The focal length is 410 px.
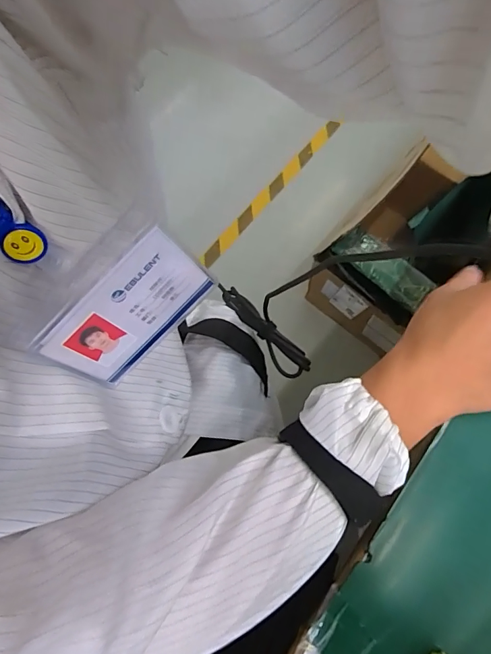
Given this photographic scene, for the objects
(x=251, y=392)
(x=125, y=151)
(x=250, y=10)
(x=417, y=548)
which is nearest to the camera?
(x=250, y=10)

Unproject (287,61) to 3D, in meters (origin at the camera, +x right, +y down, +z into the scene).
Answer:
(0.010, -0.064, 0.098)

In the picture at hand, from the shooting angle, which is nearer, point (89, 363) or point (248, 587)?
point (248, 587)

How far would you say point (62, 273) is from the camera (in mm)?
199

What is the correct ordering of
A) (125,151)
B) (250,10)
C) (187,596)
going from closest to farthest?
(250,10) → (187,596) → (125,151)

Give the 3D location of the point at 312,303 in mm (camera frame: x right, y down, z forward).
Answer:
(182, -65, 1111)

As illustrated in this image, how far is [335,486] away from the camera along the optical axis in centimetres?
23.4

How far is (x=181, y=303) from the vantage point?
255 mm

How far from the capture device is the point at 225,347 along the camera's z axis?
1.434ft

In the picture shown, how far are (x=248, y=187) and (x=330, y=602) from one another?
1072 mm

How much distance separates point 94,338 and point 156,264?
56 mm

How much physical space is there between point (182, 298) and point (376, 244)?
25.72 inches

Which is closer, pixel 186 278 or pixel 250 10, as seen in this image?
pixel 250 10

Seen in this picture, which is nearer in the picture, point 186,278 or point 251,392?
point 186,278

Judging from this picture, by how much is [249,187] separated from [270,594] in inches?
42.79

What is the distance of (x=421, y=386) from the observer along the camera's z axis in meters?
0.255

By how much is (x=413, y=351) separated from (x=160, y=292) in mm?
166

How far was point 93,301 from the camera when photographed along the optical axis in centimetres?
22.0

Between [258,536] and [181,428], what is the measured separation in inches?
4.18

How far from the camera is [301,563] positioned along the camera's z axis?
22.4 cm

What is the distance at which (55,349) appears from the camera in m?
0.225

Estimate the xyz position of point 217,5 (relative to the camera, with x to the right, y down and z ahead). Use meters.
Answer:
(-0.006, -0.066, 0.084)

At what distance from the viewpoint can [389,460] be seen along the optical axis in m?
0.230
